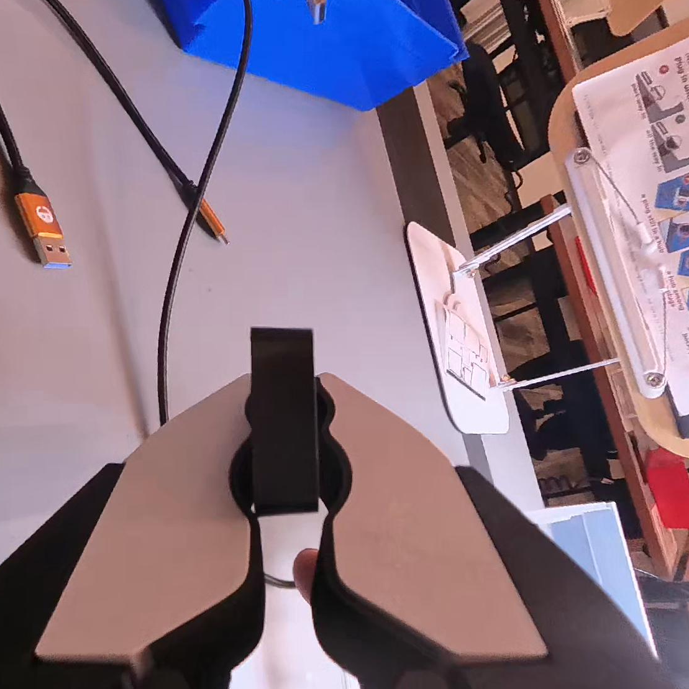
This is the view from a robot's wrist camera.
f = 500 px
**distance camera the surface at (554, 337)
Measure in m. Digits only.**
1.781

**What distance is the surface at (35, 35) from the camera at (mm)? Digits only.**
242

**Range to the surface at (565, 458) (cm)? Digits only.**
227.3

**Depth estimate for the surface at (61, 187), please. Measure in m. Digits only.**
0.223

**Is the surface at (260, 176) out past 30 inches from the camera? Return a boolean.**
False

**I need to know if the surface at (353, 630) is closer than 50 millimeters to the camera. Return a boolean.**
False

